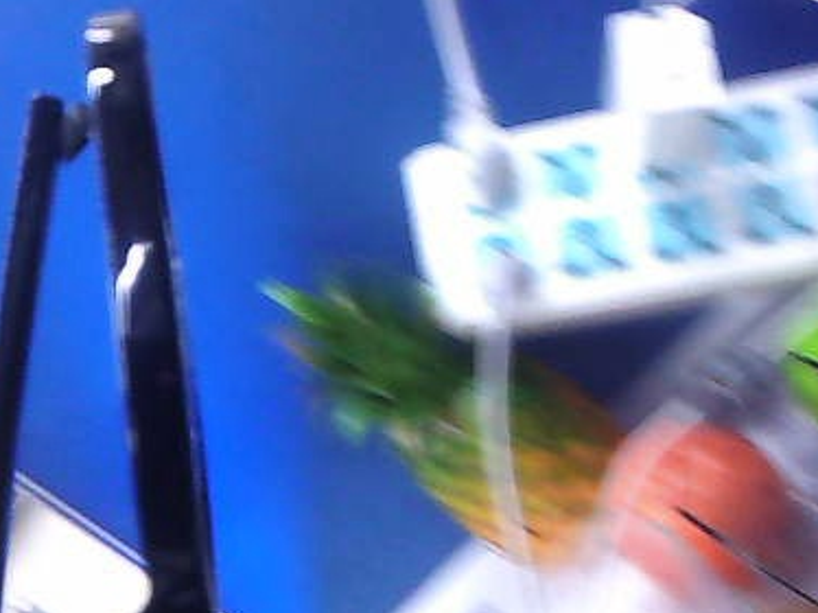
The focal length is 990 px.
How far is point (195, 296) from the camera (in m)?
0.552
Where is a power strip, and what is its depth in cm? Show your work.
Pixel: (644, 211)
Endpoints: (665, 113), (704, 299)
Size in pixels = √((704 - 665)² + (299 - 113)²) = 190 px
True size ≈ 9.1 cm
Depth = focal length × true size / size in pixels = 990 × 9.1 / 190 = 47.4 cm
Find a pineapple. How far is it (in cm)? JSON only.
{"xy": [396, 375], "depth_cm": 50.1}
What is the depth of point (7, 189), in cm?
52.2
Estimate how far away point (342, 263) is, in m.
0.553
